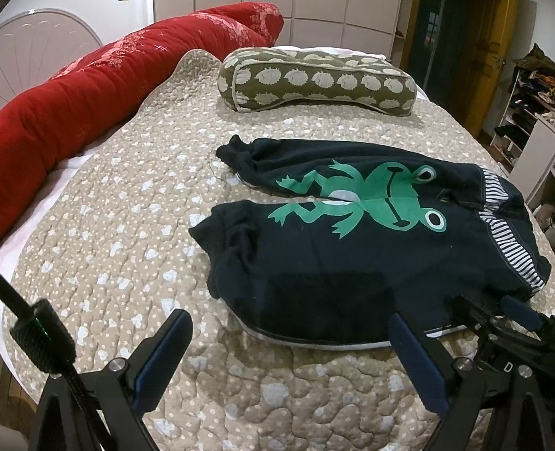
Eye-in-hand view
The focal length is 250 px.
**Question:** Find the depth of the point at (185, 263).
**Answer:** In this image, the depth of the point at (185, 263) is roughly 203 millimeters.

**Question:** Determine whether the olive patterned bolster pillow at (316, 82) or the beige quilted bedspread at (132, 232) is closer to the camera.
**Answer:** Depth-wise, of the olive patterned bolster pillow at (316, 82) and the beige quilted bedspread at (132, 232), the nearer is the beige quilted bedspread.

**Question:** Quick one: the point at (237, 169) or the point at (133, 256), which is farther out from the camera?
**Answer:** Out of the point at (133, 256) and the point at (237, 169), the one further from the camera is the point at (237, 169).

